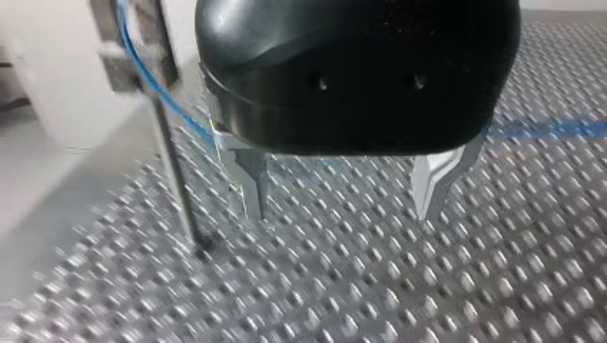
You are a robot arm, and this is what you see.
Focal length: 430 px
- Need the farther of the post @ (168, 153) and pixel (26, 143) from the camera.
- Pixel (26, 143), I'd say.
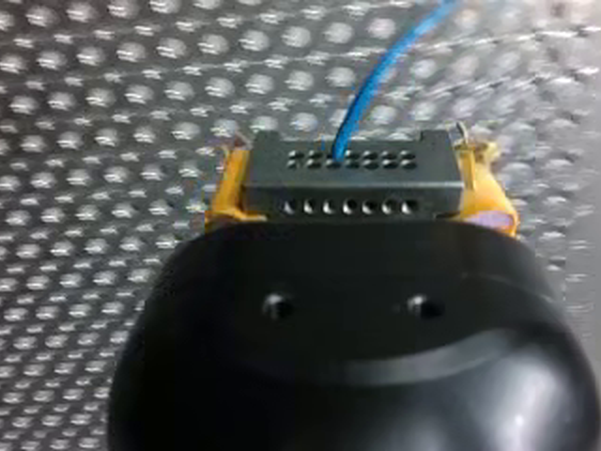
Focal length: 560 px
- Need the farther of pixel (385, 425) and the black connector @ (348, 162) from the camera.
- The black connector @ (348, 162), I'd say.
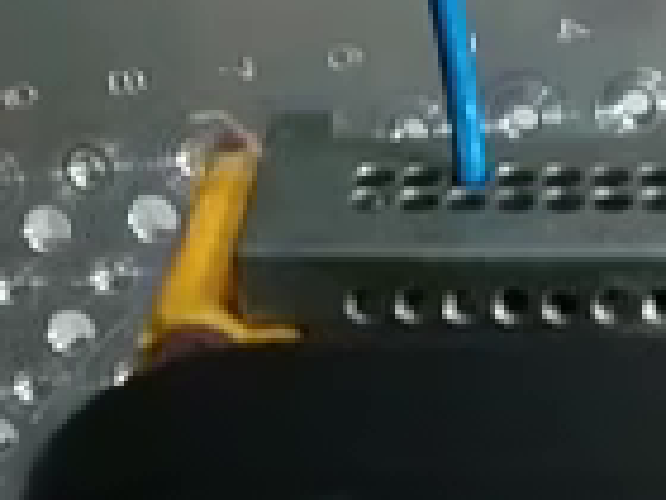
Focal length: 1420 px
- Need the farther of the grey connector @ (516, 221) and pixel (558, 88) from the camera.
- Pixel (558, 88), I'd say.
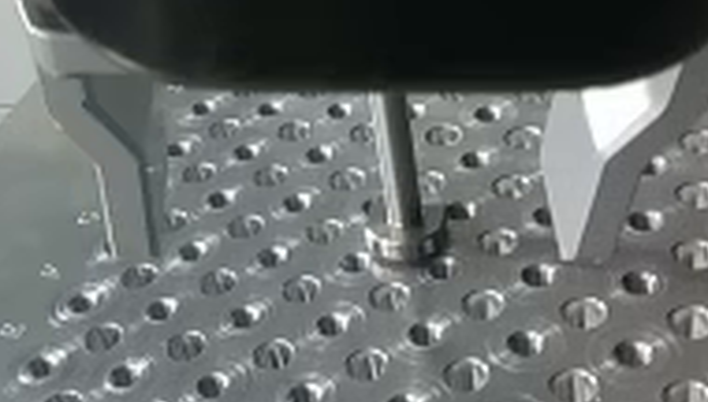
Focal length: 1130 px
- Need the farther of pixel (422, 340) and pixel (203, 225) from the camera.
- Pixel (203, 225), I'd say.
